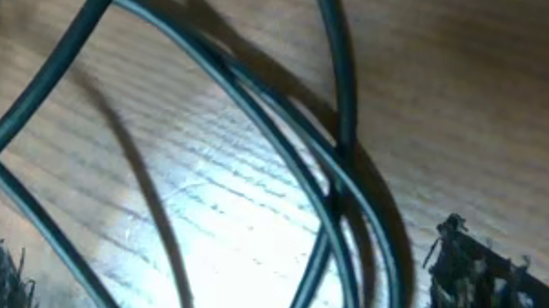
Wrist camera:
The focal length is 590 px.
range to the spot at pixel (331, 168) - 15.7cm.
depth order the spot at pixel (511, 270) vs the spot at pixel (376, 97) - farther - The spot at pixel (376, 97).
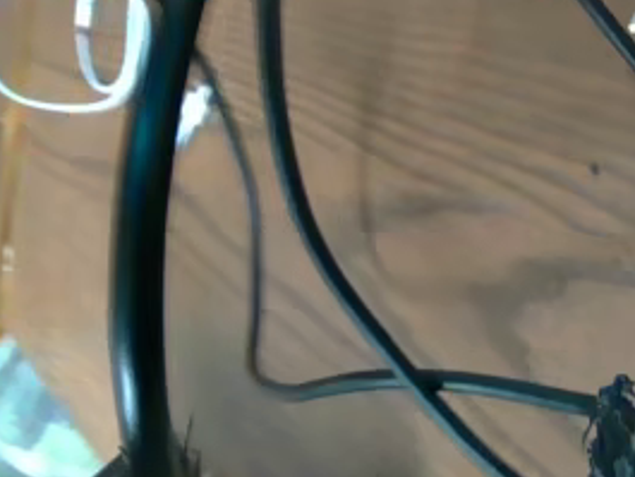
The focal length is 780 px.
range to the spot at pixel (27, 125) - 71.8cm.
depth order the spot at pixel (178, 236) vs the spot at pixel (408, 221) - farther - The spot at pixel (178, 236).
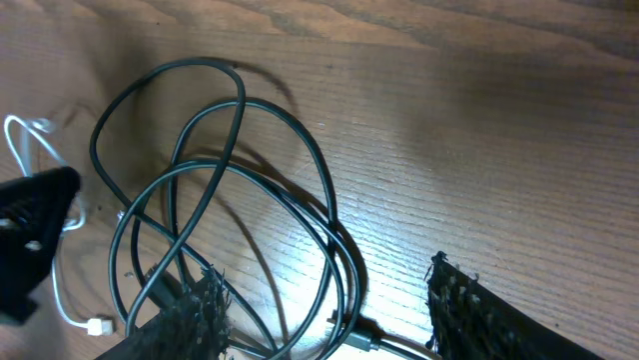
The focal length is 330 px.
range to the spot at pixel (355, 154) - 19.8cm.
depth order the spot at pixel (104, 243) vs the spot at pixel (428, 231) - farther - The spot at pixel (104, 243).
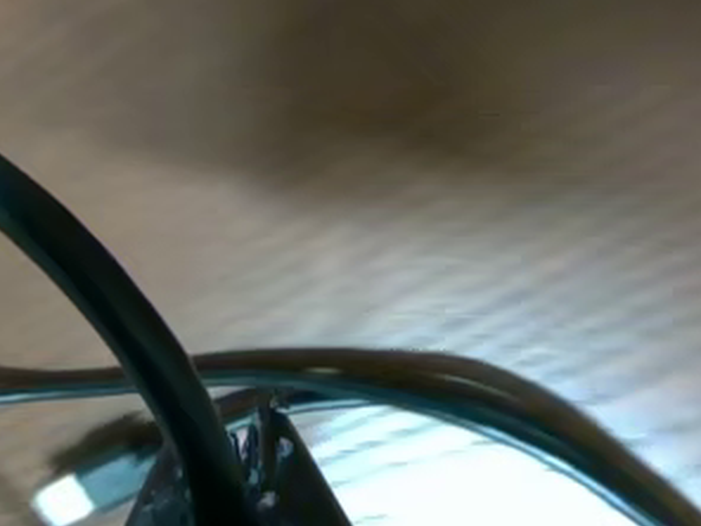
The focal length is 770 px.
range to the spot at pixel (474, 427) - 17.4cm.
